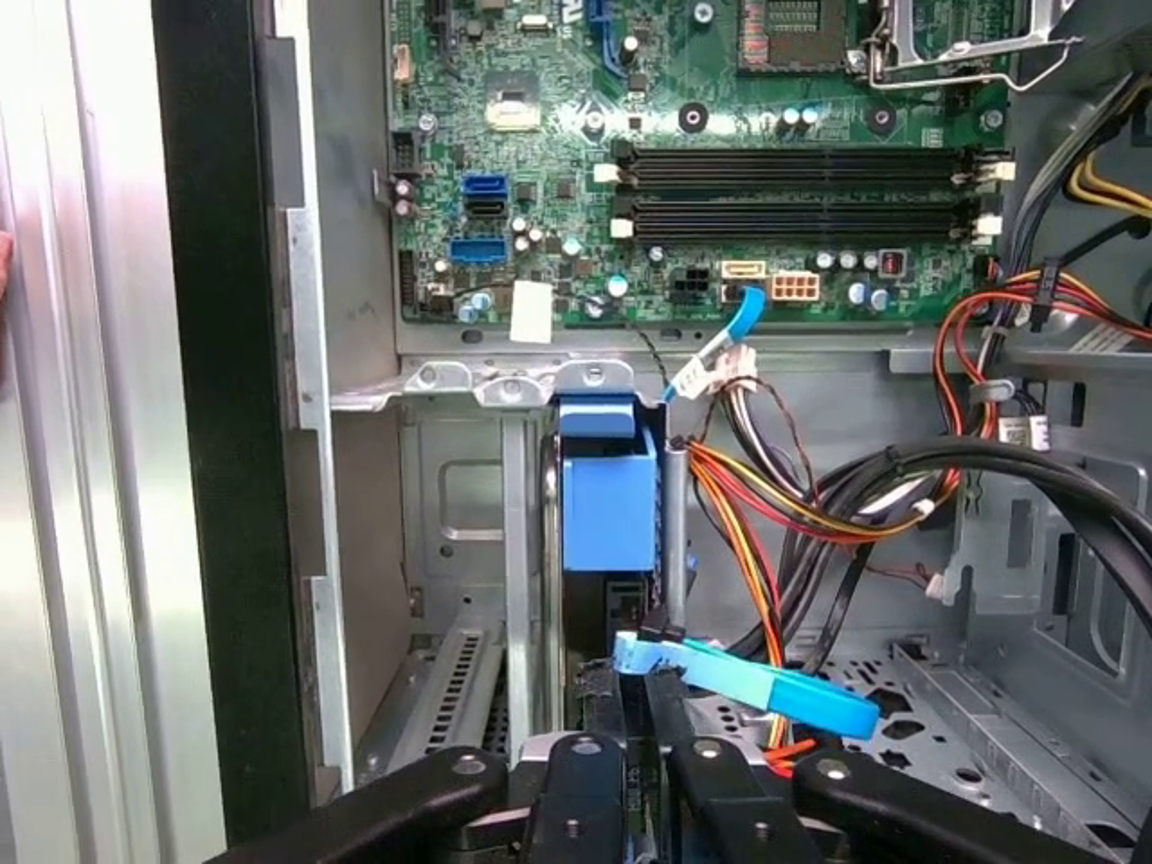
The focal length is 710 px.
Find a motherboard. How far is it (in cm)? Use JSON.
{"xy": [641, 157], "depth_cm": 28.3}
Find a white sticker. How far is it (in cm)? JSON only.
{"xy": [530, 296], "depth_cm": 24.3}
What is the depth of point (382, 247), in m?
0.281
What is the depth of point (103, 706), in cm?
34.0
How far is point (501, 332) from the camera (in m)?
0.302
